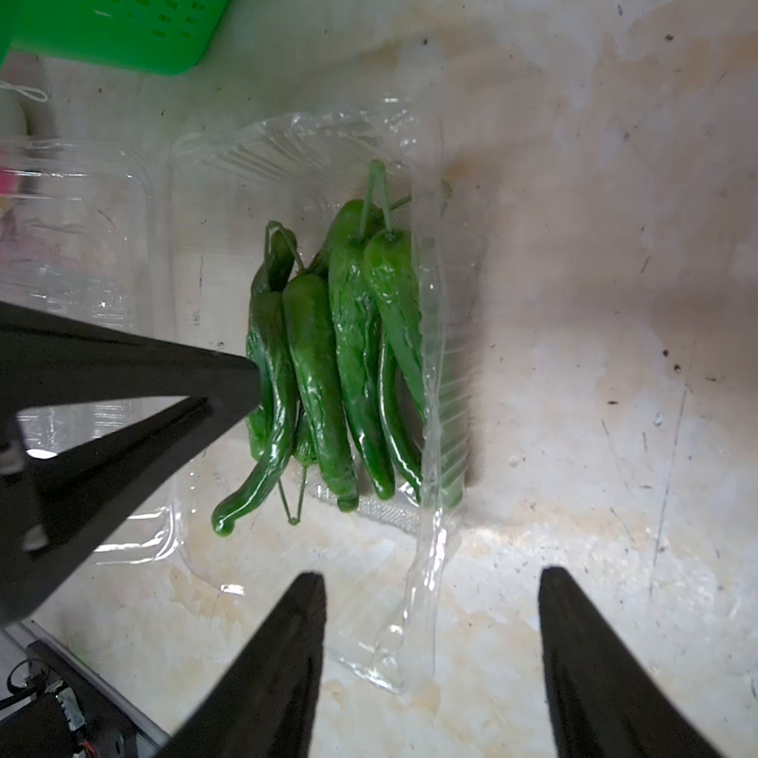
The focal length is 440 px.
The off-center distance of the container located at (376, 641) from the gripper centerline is 25 mm to the left.
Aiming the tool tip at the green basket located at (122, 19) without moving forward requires 134 mm to the left and 126 mm up.
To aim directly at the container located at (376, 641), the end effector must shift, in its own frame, down.
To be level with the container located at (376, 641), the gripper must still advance 76 mm.
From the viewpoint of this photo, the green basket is 192 mm away.
